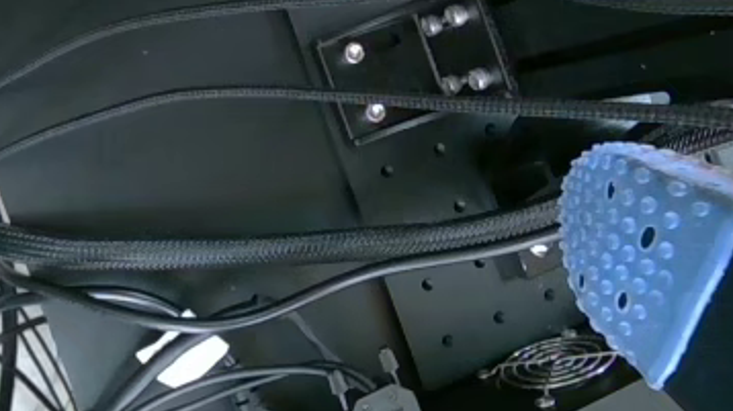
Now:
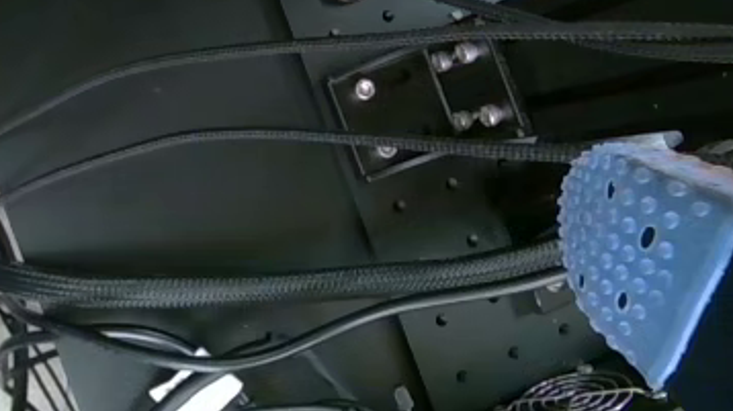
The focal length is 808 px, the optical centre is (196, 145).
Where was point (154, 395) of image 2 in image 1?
[141, 356]
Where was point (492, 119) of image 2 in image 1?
[481, 83]
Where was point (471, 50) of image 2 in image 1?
[461, 13]
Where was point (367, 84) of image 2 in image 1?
[356, 48]
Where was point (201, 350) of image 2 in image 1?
[188, 312]
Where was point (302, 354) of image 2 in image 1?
[288, 316]
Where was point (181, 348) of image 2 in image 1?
[167, 310]
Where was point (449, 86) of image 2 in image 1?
[438, 51]
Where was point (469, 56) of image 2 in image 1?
[459, 19]
